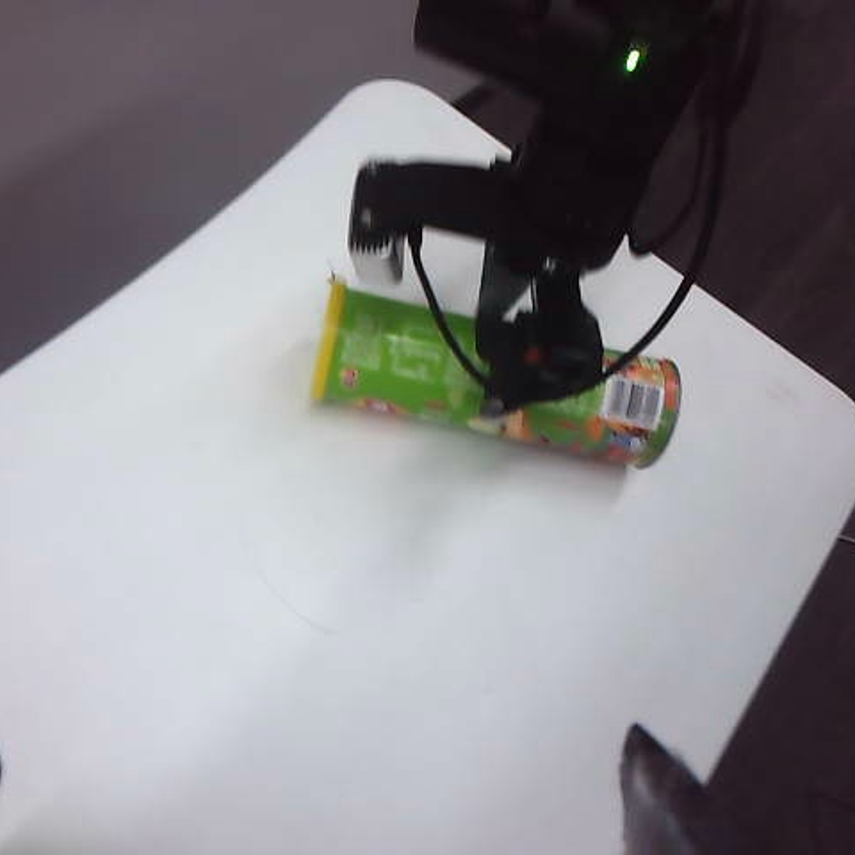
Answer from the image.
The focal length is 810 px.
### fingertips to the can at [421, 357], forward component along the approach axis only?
Roughly 34.6 cm

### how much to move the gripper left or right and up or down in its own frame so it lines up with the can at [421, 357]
Right by 2.8 cm, down by 10.2 cm

